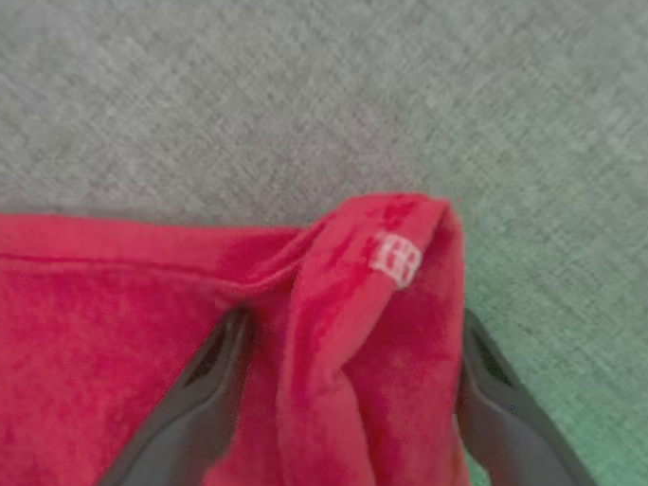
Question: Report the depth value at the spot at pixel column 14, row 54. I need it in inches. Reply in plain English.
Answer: The z-distance from the camera to the spot at pixel column 14, row 54 is 3.9 inches.

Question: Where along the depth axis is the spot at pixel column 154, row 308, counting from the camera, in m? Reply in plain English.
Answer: The spot at pixel column 154, row 308 is at a depth of 0.104 metres.

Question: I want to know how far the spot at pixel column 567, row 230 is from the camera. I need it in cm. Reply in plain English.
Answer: The spot at pixel column 567, row 230 is at a depth of 9.5 centimetres.

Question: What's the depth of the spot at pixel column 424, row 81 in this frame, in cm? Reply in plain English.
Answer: From where the picture was taken, the spot at pixel column 424, row 81 is about 9.5 centimetres away.

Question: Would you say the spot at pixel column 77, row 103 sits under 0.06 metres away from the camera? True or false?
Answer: False.

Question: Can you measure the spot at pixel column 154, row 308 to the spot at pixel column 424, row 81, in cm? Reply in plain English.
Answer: The distance of the spot at pixel column 154, row 308 from the spot at pixel column 424, row 81 is about 7.5 centimetres.

